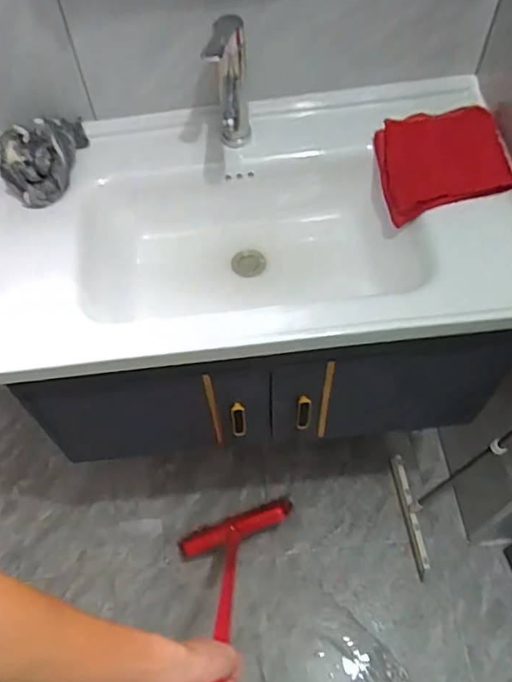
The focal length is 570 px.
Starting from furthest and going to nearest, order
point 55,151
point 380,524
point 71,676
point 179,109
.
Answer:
1. point 380,524
2. point 179,109
3. point 55,151
4. point 71,676

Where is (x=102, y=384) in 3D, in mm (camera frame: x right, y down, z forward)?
(-224, 64, 825)

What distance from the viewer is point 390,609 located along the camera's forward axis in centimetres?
130.5

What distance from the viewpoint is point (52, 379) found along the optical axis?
2.557ft

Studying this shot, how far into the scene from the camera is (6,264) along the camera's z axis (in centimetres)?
94.3

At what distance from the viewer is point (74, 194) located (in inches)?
37.09

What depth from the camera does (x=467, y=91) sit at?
0.993 meters

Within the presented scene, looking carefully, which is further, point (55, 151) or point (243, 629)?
point (243, 629)

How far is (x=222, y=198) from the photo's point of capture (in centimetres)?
99.7

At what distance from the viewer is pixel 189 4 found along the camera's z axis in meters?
0.910

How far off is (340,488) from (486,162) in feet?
2.841

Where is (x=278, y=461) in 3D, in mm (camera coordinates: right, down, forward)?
(60, 320, 1497)

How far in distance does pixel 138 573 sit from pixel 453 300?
1.004 metres

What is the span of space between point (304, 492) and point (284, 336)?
31.61 inches

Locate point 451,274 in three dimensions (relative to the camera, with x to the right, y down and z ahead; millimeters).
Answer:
(270, -90, 829)

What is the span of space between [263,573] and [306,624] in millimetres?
153

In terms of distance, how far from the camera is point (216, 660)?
1.655 ft

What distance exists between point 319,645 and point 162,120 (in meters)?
1.148

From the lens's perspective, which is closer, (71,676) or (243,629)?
(71,676)

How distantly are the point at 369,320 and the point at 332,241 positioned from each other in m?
0.265

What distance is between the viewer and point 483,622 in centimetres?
126.2

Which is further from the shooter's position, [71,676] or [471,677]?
[471,677]

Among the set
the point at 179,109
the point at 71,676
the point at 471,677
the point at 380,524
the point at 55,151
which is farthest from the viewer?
the point at 380,524
